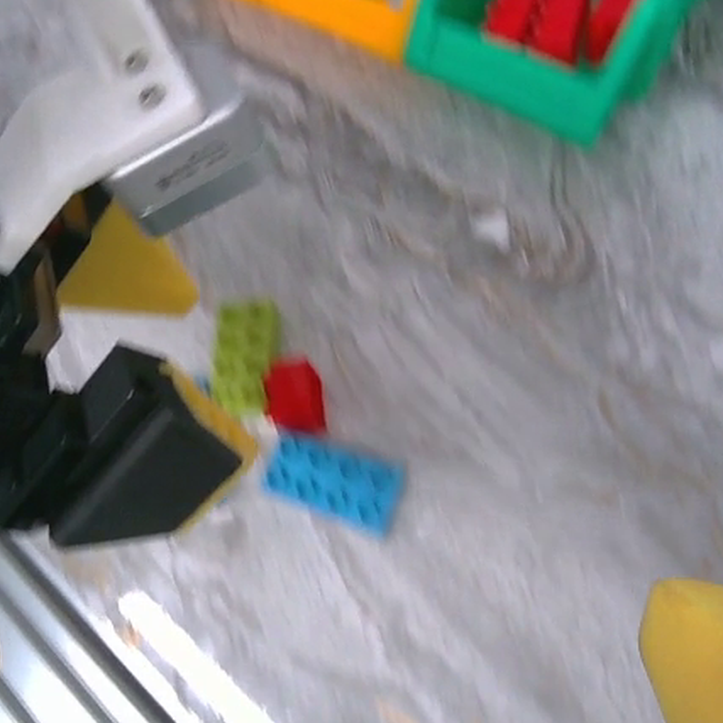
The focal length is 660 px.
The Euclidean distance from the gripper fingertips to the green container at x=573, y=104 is 315 millimeters.
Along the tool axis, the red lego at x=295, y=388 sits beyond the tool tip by 219 millimeters.
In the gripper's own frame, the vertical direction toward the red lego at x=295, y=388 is down.
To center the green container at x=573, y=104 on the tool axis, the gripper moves 131 millimeters to the right and 51 millimeters up.
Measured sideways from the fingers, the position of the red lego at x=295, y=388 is 8 millimeters to the left.
